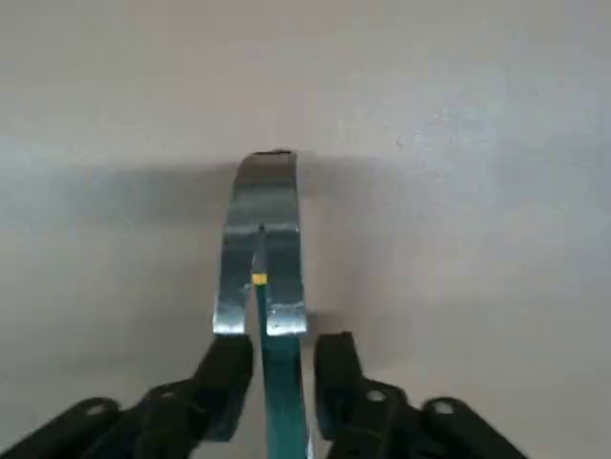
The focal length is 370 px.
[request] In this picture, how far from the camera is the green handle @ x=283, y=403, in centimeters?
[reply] About 12.7 centimeters.
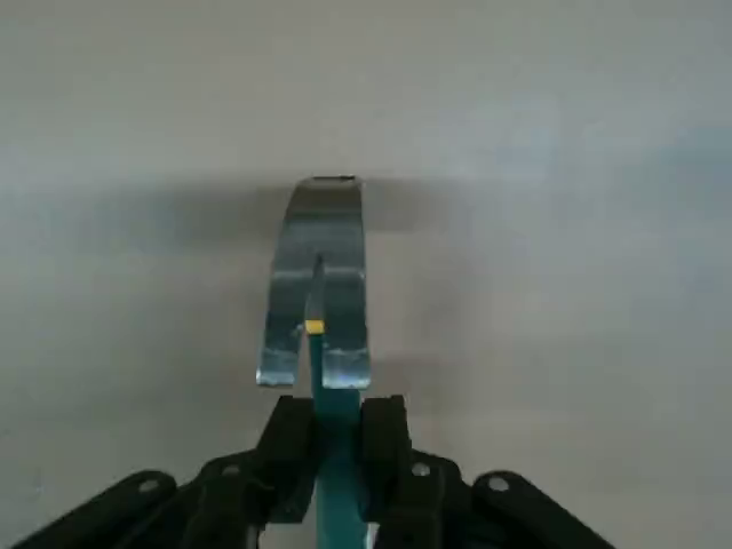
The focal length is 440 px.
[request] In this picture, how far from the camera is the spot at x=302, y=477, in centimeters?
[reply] About 10.7 centimeters.
